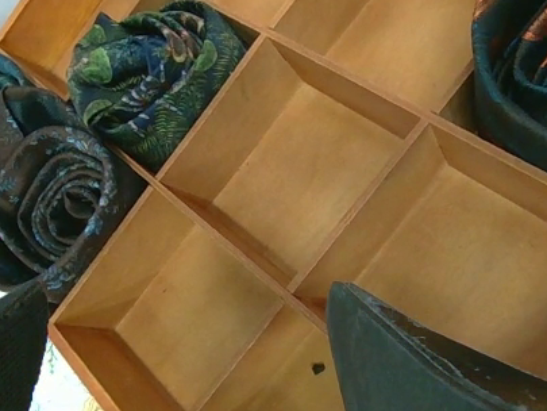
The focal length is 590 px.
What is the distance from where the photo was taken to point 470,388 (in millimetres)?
84

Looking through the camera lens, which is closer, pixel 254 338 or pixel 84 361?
pixel 254 338

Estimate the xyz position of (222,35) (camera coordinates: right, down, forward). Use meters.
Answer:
(-0.024, -0.076, 0.265)

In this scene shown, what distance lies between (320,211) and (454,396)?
7.72 inches

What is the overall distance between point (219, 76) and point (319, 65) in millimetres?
44

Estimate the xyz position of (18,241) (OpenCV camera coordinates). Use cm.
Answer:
(-13.3, 1.8, 28.8)

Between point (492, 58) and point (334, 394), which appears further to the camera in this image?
point (334, 394)

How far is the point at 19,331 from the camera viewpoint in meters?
0.118

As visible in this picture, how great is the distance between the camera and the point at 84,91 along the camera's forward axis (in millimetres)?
265

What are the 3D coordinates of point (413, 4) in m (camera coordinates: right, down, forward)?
(0.065, -0.094, 0.290)

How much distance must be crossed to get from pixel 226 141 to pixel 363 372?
0.573 feet

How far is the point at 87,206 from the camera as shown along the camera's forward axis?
30.0 centimetres

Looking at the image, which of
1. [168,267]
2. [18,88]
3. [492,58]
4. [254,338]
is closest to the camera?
[492,58]

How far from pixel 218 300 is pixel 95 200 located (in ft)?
0.268

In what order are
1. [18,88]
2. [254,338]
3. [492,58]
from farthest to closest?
[18,88] > [254,338] > [492,58]

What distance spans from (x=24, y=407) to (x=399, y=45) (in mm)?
233

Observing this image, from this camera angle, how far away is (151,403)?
0.846 ft

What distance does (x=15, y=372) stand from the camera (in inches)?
4.52

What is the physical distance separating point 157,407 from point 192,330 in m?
0.041

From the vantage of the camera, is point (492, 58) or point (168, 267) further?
point (168, 267)

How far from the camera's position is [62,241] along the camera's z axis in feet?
0.963

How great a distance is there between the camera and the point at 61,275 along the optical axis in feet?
0.825

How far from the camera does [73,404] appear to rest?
301 millimetres
